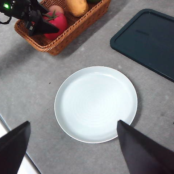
Input: Tell me how wide the white plate at (60, 109) is. Measure in cm. No need to be exact. Number only.
Output: 18
Input: Tell me the distance between the camera and the tomato at (58, 21). Measure in cm. No need to be exact. Number only.
Output: 46
Input: distance from the tomato at (58, 21) to the white plate at (60, 109)? Measure in cm. No need to be exact. Number only.
Output: 25
Input: Quick one: depth of the white plate at (60, 109)? Measure in cm. No need to be exact. Number only.
Output: 39
